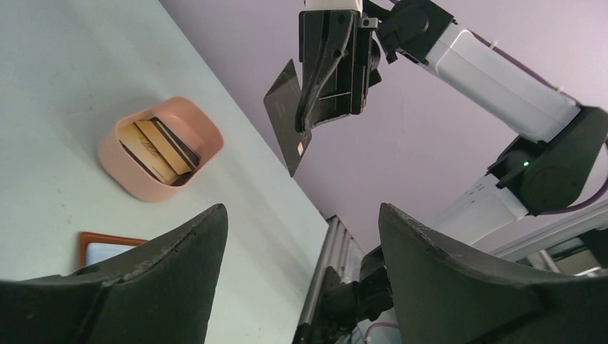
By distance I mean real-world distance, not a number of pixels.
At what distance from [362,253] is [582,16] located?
0.660 meters

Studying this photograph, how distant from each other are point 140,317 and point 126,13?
25.02 inches

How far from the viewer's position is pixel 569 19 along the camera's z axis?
55.5 centimetres

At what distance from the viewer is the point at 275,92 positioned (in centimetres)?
23.8

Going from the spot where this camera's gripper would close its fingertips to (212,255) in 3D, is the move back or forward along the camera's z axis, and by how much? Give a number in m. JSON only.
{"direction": "back", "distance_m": 0.025}

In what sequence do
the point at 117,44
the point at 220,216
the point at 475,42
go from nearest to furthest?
the point at 220,216 → the point at 475,42 → the point at 117,44

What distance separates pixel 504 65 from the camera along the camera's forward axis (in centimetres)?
34.6

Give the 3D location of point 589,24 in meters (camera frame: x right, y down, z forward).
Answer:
(0.510, -0.268, 0.550)

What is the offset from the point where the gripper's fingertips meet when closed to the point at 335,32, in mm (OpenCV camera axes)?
(29, -149, 138)

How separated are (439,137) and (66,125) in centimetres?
68.0

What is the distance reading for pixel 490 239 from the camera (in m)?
0.740

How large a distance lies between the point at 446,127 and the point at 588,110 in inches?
14.19

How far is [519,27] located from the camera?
57.4 centimetres

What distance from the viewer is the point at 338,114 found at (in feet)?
1.055

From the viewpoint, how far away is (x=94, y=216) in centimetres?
29.6

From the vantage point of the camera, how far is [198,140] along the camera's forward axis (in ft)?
1.599

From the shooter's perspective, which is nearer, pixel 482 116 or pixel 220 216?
pixel 220 216

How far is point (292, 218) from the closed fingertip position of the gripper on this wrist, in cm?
48.0

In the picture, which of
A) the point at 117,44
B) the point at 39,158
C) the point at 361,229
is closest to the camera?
the point at 39,158

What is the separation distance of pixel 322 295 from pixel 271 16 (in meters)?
0.600

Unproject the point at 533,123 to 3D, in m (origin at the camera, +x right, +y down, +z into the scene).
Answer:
(0.266, -0.058, 0.357)

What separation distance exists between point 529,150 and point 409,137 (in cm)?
34.6

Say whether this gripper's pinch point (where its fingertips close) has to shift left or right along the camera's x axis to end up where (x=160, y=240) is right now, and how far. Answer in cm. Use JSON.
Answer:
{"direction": "left", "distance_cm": 4.5}

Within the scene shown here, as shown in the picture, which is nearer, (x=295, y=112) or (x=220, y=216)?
(x=220, y=216)

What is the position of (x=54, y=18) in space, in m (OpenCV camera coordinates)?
(-0.327, -0.201, 0.397)

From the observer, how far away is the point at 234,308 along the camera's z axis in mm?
373

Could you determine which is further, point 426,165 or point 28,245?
point 426,165
